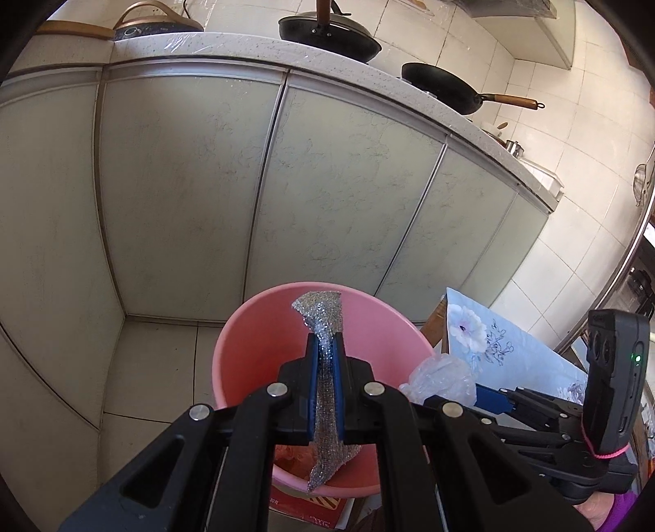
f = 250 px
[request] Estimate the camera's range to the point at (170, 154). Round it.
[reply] 15 in
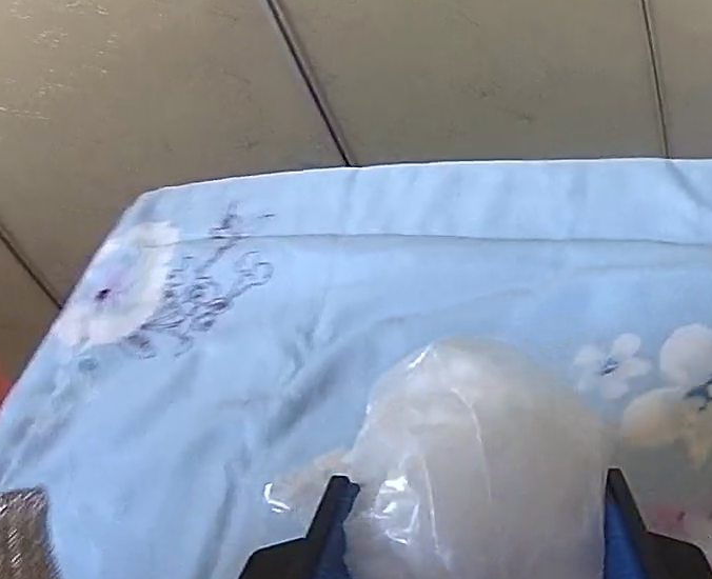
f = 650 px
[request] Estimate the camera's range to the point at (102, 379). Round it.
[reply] 11 in
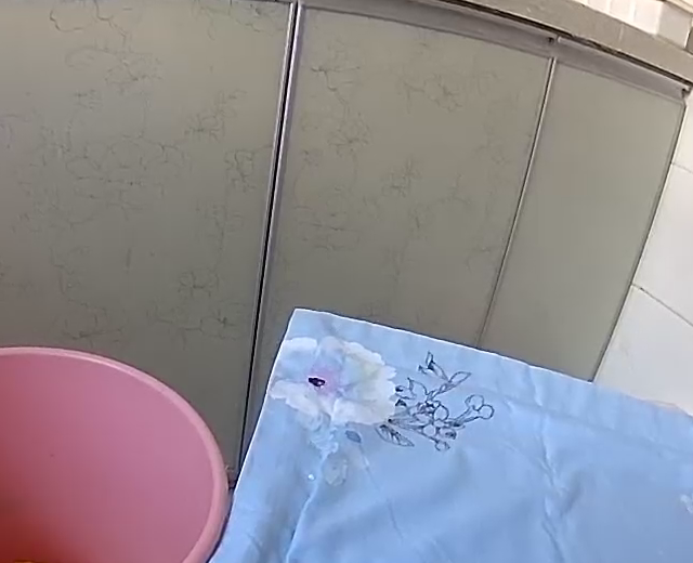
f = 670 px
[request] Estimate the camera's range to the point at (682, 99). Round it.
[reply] 42 in
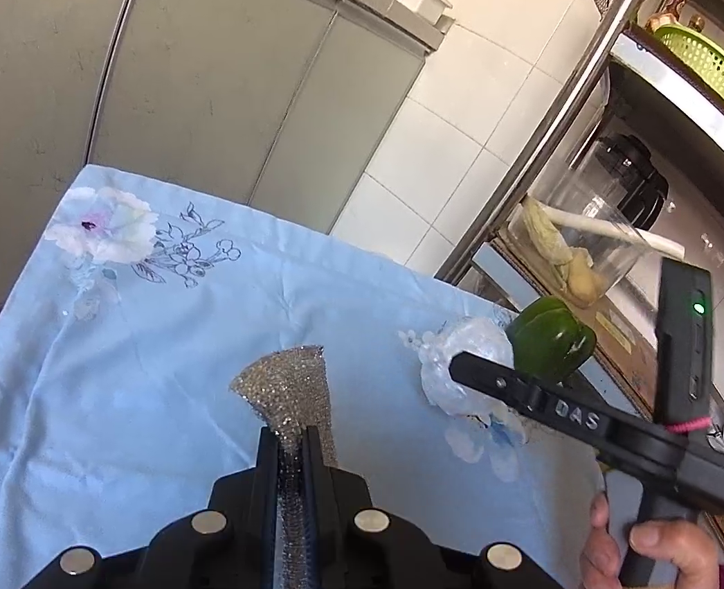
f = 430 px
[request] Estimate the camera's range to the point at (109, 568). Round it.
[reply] 2 in
